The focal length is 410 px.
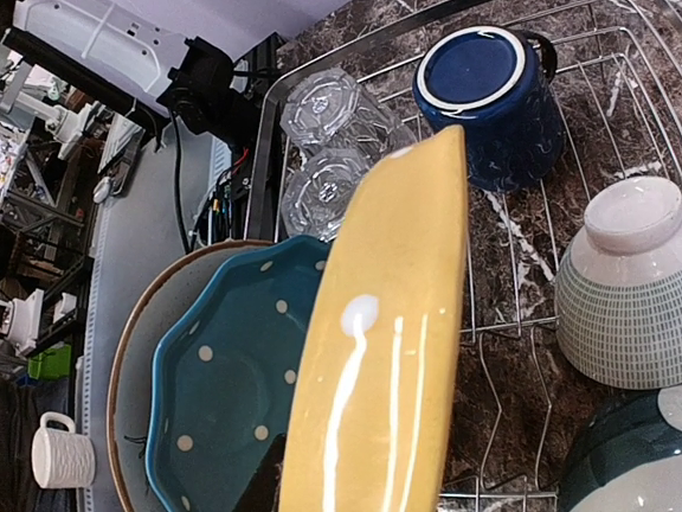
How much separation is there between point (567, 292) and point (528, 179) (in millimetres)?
120

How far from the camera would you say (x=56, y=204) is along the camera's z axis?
304.8cm

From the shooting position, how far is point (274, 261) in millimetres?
201

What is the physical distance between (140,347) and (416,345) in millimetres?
149

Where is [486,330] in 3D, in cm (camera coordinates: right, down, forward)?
(10.3, 5.3, 27.4)

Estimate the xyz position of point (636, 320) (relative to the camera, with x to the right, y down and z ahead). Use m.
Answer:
(0.120, 0.027, 0.134)

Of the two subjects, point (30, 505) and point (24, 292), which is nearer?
point (30, 505)

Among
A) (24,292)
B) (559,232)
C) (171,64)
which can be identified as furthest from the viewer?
(24,292)

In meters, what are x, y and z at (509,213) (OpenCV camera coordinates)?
(0.129, -0.031, 0.290)

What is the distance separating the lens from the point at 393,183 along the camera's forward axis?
0.267 ft

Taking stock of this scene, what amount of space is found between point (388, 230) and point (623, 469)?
0.134 meters

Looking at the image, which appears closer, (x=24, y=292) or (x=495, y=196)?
(x=495, y=196)

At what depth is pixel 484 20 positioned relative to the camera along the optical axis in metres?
0.359

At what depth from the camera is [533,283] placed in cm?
26.4

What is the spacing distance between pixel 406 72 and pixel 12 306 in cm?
99.1

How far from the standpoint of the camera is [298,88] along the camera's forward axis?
288mm

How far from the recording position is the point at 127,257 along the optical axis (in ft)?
2.032

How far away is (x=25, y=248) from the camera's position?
215.8 cm

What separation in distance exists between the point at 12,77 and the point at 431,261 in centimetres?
92.8

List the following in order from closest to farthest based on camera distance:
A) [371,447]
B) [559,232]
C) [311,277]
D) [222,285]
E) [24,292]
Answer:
1. [371,447]
2. [222,285]
3. [311,277]
4. [559,232]
5. [24,292]

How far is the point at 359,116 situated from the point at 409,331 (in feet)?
0.733

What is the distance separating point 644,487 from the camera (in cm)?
10.3

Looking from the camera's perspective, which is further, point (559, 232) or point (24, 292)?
point (24, 292)
